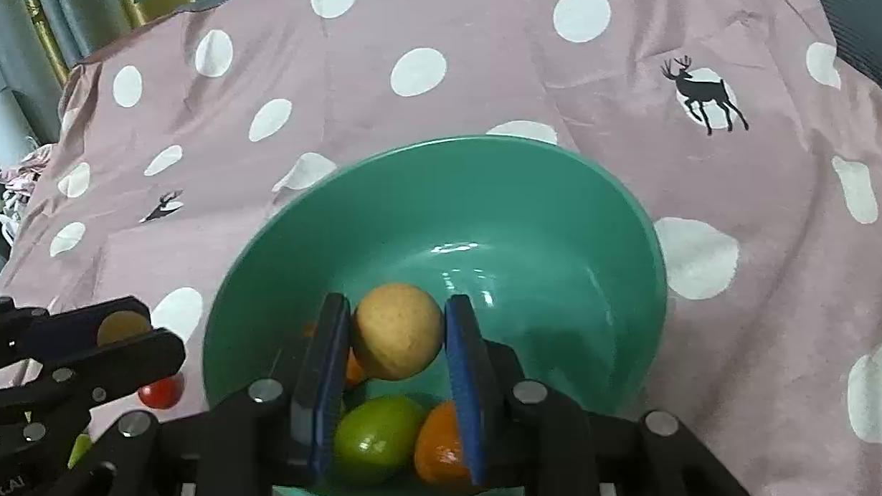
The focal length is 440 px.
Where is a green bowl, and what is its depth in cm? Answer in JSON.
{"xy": [627, 231], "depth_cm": 17.2}
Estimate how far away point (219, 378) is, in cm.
17.0
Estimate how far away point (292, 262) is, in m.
0.251
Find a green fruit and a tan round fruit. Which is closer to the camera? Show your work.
Green fruit: at (377, 432), depth ≈ 16.9 cm
Tan round fruit: at (399, 330), depth ≈ 10.6 cm
Compare the depths: 10.6 < 16.9
Closer to the camera: tan round fruit
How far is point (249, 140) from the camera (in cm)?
53.7
